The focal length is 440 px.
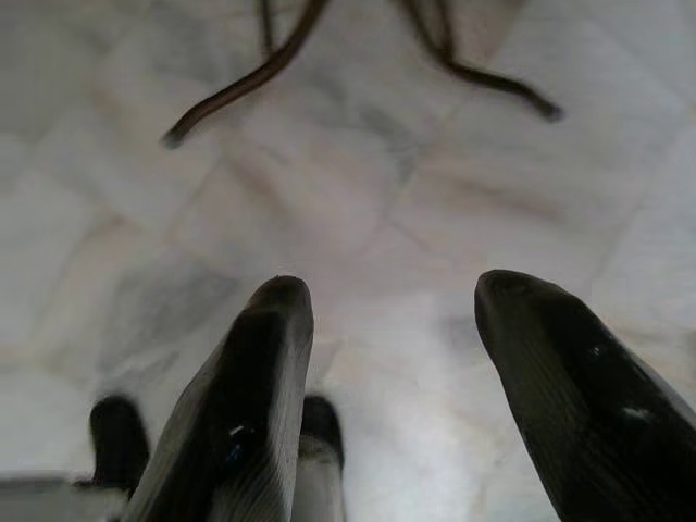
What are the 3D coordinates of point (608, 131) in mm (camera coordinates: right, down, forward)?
(474, -232, 794)

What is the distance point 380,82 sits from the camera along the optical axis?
30.71 inches

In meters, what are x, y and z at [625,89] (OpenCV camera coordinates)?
(0.517, -0.315, 0.812)

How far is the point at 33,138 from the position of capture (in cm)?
82.3

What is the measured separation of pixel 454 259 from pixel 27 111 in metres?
0.84

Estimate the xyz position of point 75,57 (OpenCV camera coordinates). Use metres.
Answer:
(-0.531, -0.391, 0.845)

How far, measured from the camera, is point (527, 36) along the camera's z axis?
0.83 metres

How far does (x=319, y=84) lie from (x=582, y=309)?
779mm

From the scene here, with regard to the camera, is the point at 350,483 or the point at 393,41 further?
the point at 393,41

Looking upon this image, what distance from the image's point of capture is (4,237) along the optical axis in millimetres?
757

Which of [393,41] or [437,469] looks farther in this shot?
[393,41]

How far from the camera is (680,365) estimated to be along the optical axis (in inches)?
24.66

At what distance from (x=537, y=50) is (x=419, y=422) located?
0.71 meters

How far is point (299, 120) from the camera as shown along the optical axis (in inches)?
29.93

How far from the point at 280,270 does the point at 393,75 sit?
16.14 inches

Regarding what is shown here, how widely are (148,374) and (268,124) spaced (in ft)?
1.48

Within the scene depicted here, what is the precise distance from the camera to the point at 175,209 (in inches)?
28.57

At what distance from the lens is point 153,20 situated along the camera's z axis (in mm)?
849

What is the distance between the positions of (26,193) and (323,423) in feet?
2.25

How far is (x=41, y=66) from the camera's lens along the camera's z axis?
84.4cm

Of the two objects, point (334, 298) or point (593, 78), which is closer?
point (334, 298)
